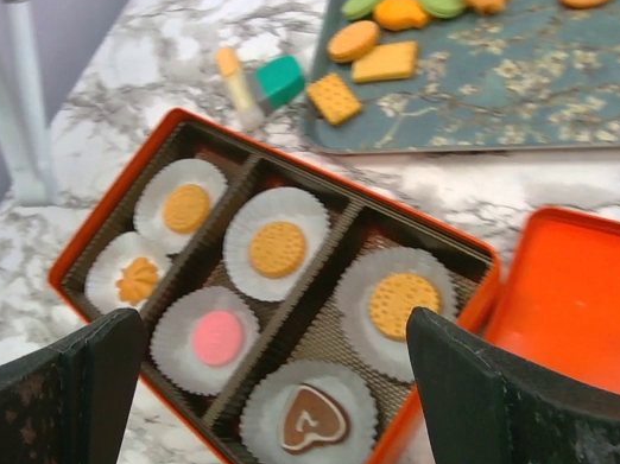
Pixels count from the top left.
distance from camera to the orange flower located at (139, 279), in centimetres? 42.3 cm
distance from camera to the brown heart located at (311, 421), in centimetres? 31.5 cm
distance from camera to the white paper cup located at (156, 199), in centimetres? 44.8 cm
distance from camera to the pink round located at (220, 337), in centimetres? 37.1 cm
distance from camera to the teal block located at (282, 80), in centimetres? 44.1 cm
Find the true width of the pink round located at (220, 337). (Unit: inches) 1.8 in
